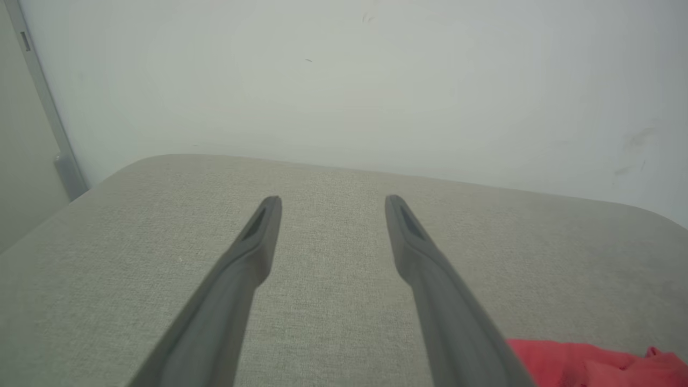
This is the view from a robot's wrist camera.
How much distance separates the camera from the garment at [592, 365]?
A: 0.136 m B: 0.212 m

B

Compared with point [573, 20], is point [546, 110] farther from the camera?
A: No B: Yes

B

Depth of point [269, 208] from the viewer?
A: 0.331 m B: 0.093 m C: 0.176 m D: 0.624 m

B

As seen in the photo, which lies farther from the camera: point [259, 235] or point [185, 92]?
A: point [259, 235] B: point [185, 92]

B

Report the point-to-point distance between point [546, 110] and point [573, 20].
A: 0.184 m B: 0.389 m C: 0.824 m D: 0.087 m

A

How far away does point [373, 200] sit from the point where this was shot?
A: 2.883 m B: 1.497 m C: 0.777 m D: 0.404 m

D

